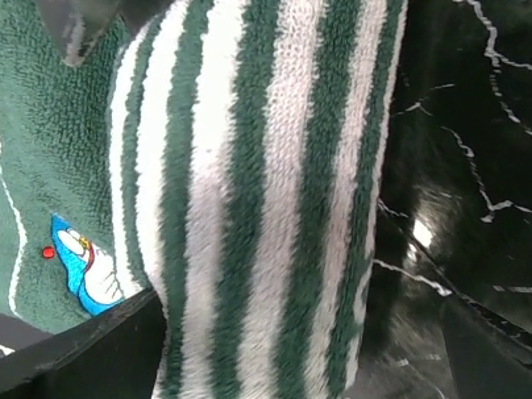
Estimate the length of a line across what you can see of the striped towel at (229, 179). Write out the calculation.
Real span ~ 7.0 cm
Edge pixels: (110, 163), (376, 200)
Span in the image = sqrt((376 - 110)**2 + (200 - 163)**2) = 269 px
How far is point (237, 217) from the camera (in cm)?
12.2
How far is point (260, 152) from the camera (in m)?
0.118
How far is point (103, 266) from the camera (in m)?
0.196
